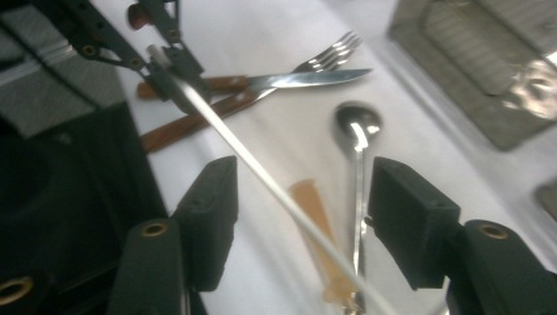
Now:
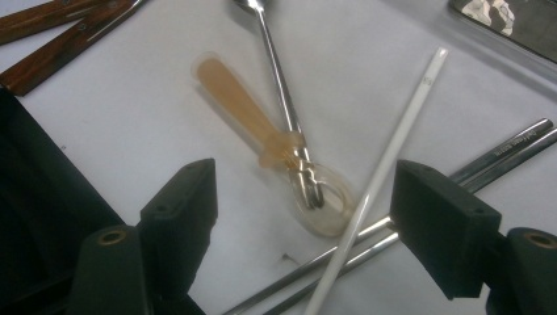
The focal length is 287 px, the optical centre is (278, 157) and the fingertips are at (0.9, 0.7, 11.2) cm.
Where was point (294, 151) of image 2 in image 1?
[353, 298]
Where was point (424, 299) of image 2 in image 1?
out of view
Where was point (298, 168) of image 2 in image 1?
[353, 309]
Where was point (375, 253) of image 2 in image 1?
out of view
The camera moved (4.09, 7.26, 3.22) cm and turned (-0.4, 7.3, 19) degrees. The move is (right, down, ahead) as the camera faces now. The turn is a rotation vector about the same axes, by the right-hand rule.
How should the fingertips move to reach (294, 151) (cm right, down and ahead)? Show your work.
In image 1: (353, 298)
Lens distortion: small
Corrected for the turn = (353, 298) rotated by (0.4, -7.3, -19) degrees = (355, 266)
Disparity in y = 266 − 151 = 115 px
Pixels from centre = 266 − 157 = 109 px
Depth = (focal length × move down − pixels from centre × move ahead) ÷ disparity = (287 × 7.26 − 109 × 3.22) ÷ 115 = (2083.62 − 350.98) ÷ 115 = 1732.64 ÷ 115 = 15.1 cm
Right of the camera = (x − centre x) × depth ÷ focal length = (294 − 278) × 15.1 ÷ 287 = 0.8 cm
Down from the camera = (y − centre y) × depth ÷ focal length = (151 − 157) × 15.1 ÷ 287 = -0.3 cm
Offset = (right, down, depth) − fingertips = (0.8, -0.3, 15.1) − (0.9, 0.7, 11.2) = (-0.1, -1.0, 3.9) cm
Between the fingers? no
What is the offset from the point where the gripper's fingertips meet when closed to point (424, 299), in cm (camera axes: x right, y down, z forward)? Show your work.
In image 1: out of view, so can't triangulate
Depth ≈ 13.4 cm
Right of the camera = (x − centre x) × depth ÷ focal length = (424 − 278) × 13.4 ÷ 287 = 6.8 cm
Down from the camera = (y − centre y) × depth ÷ focal length = (299 − 157) × 13.4 ÷ 287 = 6.6 cm
Offset = (right, down, depth) − fingertips = (6.8, 6.6, 13.4) − (0.9, 0.7, 11.2) = (5.9, 5.9, 2.2) cm
Between the fingers? no
